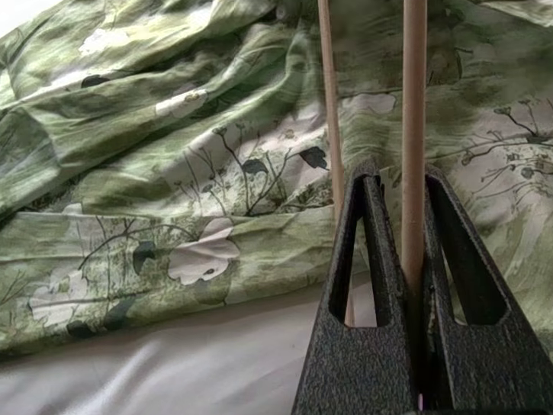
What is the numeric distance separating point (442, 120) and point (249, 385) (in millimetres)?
212

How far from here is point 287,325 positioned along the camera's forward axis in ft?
0.966

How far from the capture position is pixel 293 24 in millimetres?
429

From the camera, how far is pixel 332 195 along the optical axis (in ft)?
1.055

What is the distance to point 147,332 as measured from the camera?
321 millimetres

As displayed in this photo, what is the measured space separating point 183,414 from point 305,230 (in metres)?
0.125

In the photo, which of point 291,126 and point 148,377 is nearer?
point 148,377

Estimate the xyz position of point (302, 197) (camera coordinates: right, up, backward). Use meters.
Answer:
(0.018, 0.007, -0.329)

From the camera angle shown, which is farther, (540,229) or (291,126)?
(291,126)

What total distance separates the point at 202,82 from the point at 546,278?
0.304 meters

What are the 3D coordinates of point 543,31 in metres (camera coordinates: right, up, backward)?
(0.175, 0.116, -0.294)

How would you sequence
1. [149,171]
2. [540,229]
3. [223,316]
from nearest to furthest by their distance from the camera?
1. [540,229]
2. [223,316]
3. [149,171]

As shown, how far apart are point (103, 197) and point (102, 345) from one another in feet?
0.363

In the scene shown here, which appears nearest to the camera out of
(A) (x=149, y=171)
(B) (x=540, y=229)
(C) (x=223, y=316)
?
(B) (x=540, y=229)

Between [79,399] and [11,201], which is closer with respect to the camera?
[79,399]

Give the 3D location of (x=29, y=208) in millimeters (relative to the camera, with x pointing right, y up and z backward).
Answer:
(-184, 0, -406)

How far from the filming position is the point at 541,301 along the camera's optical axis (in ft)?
0.798

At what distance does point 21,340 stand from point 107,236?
3.21 inches

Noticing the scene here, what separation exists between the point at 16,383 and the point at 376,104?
0.987ft

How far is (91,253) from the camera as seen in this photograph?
0.368 metres

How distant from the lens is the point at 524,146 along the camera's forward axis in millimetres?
295

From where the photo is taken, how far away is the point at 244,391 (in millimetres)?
284

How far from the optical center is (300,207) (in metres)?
0.324
